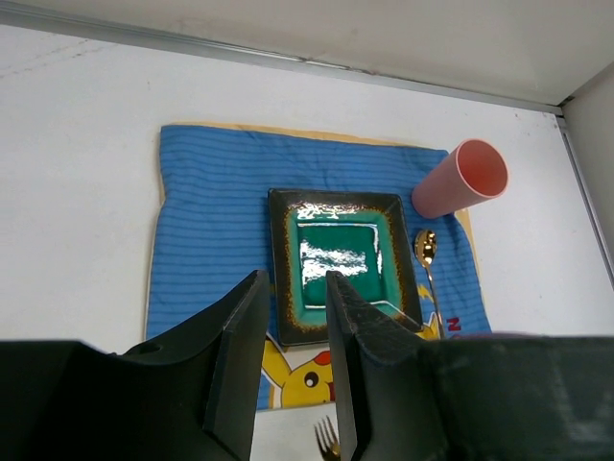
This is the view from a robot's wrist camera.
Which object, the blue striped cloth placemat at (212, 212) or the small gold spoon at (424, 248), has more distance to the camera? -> The small gold spoon.
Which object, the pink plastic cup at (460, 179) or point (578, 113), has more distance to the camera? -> Point (578, 113).
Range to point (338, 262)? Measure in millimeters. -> 522 millimeters.
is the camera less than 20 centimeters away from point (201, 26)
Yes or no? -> No.
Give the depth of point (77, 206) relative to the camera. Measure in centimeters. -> 44.7 centimeters.
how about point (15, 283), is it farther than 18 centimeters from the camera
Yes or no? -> Yes.
